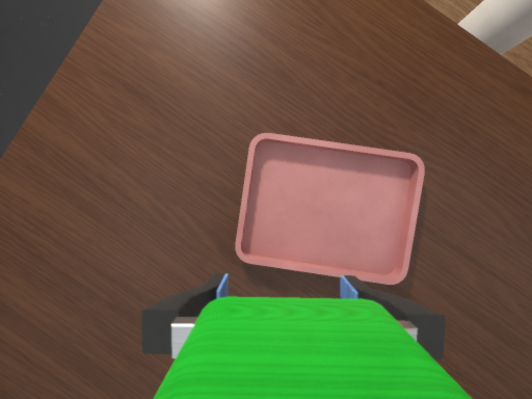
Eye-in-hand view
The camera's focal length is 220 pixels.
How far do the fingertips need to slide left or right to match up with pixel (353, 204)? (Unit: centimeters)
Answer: 5.9 cm right
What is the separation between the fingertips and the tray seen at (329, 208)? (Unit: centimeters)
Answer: 7.4 cm
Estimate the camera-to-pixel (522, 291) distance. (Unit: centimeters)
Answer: 18.3 cm
